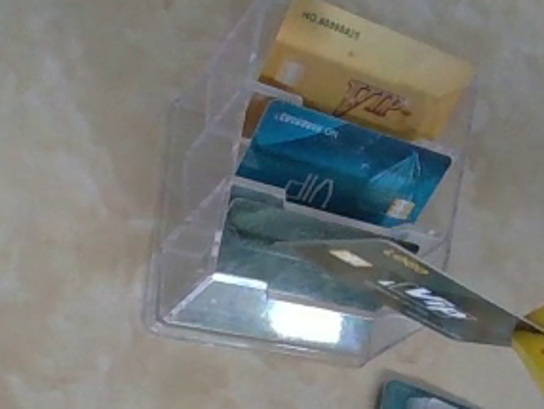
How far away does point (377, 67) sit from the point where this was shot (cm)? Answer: Around 28.8 cm.
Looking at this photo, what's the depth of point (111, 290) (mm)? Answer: Roughly 275 mm.
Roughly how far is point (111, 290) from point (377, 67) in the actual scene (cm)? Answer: Close to 13.0 cm.
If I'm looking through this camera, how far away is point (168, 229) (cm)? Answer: 29.2 cm.
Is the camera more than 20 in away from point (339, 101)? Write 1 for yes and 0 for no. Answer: 0
